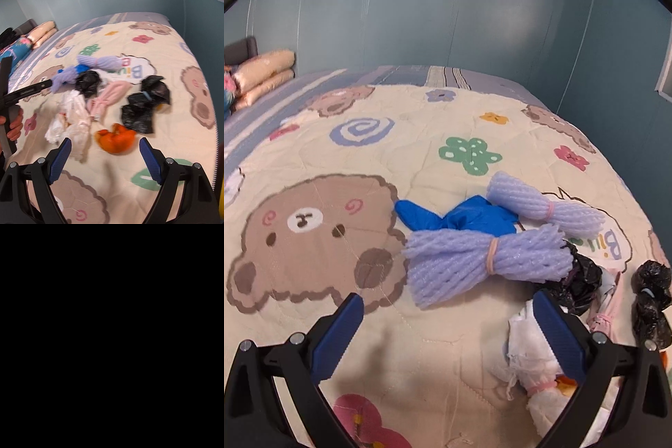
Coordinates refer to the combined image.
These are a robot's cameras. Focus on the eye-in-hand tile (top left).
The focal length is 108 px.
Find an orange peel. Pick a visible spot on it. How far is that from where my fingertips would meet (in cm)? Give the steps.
Where the fingertips would meet: pixel (106, 139), depth: about 12.9 cm
Orange peel: pixel (115, 140), depth: about 15.7 cm
Ahead = object depth - fingertip depth = 15.7 - 12.9 = 2.8 cm
Right of the fingertips: about 1.4 cm
Down from the fingertips: about 0.9 cm
Total distance = sqrt(ahead^2 + right^2 + down^2) = sqrt(2.8^2 + 1.4^2 + 0.9^2) = 3.3 cm
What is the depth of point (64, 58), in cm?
44.1
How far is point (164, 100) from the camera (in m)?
0.17
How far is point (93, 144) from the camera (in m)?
0.20
